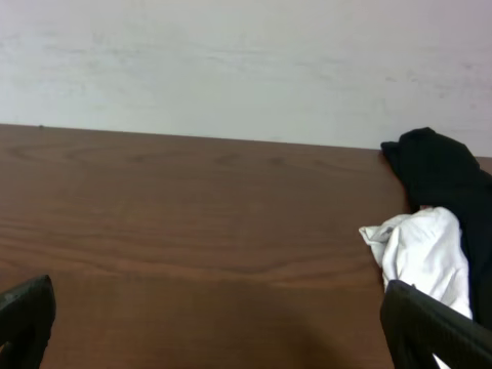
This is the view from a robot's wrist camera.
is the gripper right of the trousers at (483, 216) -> no
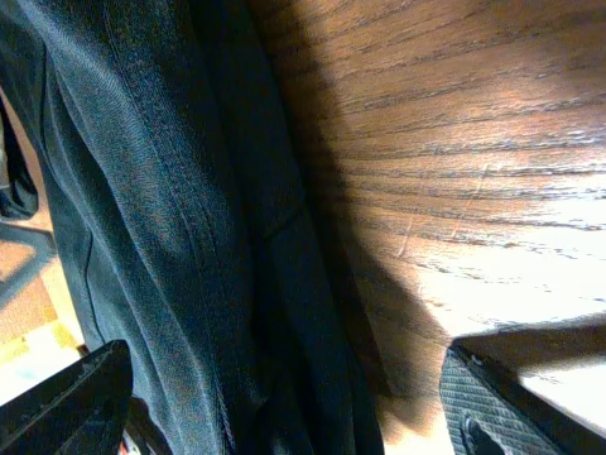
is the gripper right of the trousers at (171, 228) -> yes
